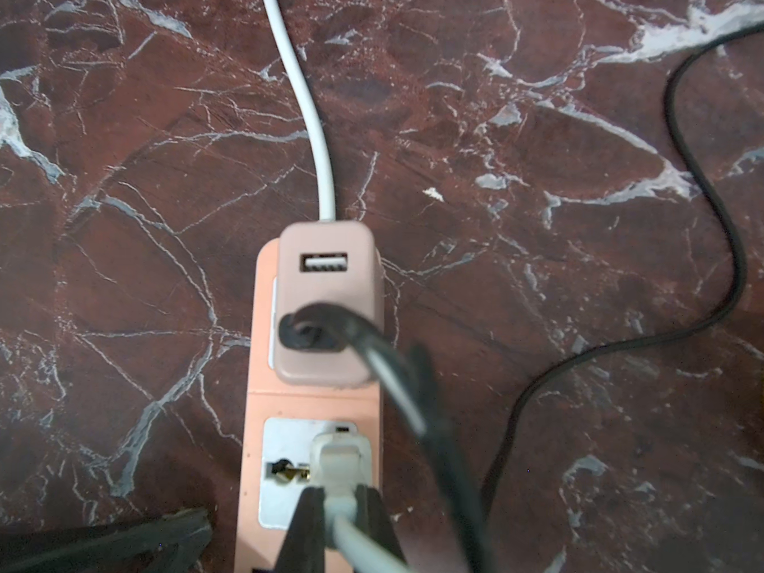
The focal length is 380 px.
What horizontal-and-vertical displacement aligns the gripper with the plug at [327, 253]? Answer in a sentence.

The offset is 0.2 inches left and 2.1 inches up.

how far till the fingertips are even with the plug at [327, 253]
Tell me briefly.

1.2 inches along the approach axis.

